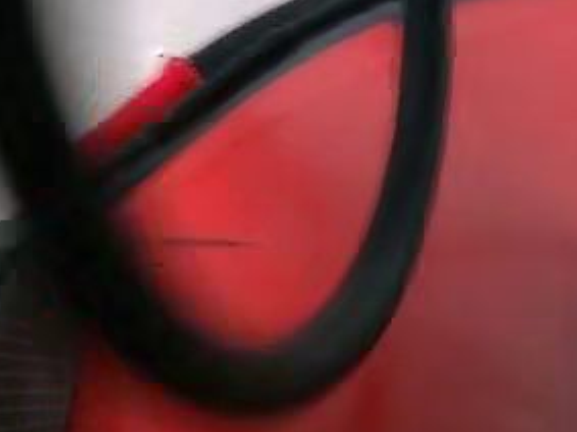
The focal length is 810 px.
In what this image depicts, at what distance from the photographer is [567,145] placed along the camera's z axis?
0.339 feet

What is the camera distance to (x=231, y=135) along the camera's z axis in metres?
0.098

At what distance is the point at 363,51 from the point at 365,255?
28 millimetres

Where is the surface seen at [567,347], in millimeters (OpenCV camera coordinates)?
(33, 15, 96)

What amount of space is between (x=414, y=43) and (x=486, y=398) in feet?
0.148

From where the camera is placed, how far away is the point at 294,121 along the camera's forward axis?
0.324 ft

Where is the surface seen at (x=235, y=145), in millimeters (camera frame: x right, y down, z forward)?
(-6, -9, 97)

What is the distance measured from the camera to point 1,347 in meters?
0.071

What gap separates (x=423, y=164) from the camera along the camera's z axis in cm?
9.8

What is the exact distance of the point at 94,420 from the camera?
0.283 feet

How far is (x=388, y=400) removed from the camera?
0.292ft

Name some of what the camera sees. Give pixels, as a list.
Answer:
- black cable (423, 58)

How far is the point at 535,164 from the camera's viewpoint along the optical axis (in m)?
0.102
